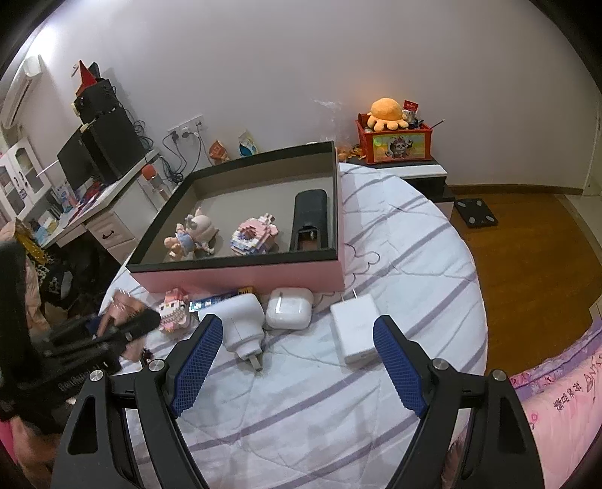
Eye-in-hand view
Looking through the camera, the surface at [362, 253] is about 247 millimeters away.
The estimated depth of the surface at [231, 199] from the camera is 390 millimeters.
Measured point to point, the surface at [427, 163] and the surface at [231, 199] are 928 millimeters apart.
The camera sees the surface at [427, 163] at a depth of 880 millimeters.
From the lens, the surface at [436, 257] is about 216 millimeters away.
